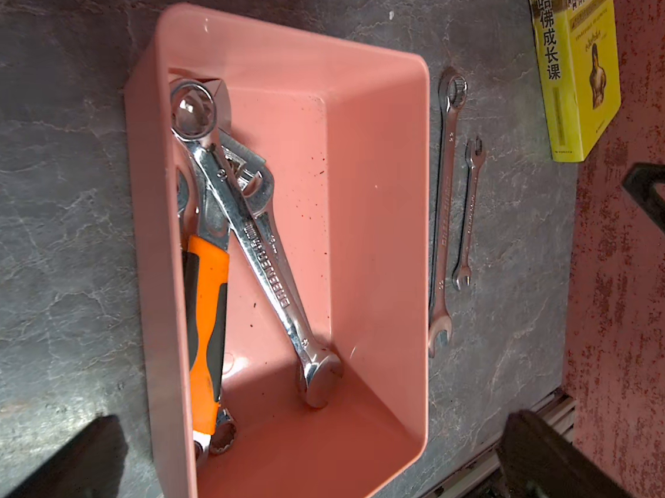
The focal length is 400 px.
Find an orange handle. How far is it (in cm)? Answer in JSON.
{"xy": [206, 261], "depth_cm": 22.1}
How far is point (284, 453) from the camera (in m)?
0.254
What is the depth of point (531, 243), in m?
0.542
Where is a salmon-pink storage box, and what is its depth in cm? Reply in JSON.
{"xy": [331, 107], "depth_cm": 28.8}
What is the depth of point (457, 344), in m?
0.439
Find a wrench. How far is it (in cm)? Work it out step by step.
Position in the image: (476, 156)
Edge pixels: (461, 289), (477, 136)
Apparent size = √((477 − 461)² + (289 − 136)²) = 154 px
Actual size ≈ 15.8 cm
Distance from the camera = focal length × actual size / apparent size = 400 × 15.8 / 154 = 41.0 cm
